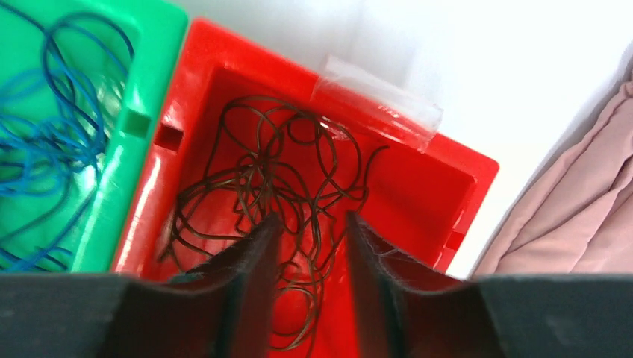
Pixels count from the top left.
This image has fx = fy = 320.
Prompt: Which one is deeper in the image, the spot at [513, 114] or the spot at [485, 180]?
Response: The spot at [513, 114].

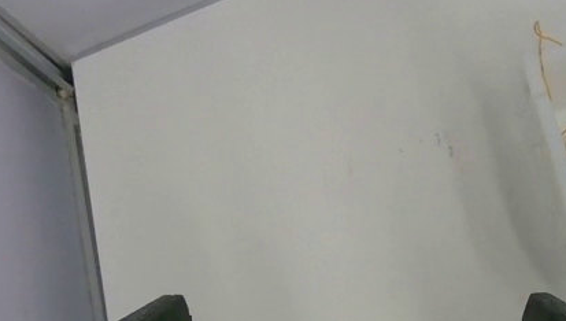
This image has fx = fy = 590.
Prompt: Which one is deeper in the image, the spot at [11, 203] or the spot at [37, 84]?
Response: The spot at [37, 84].

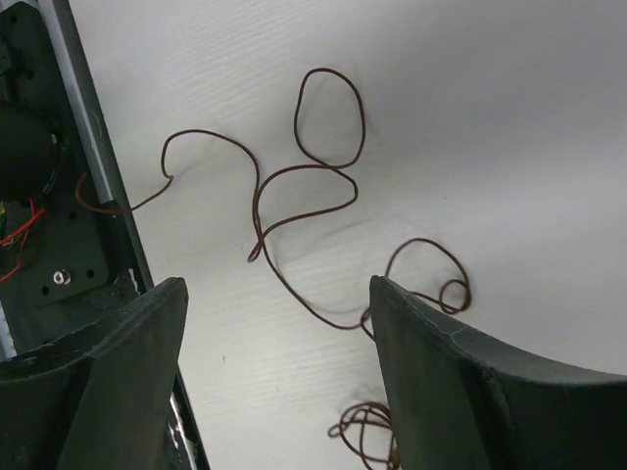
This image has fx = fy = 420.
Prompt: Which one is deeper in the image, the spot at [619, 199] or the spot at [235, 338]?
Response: The spot at [235, 338].

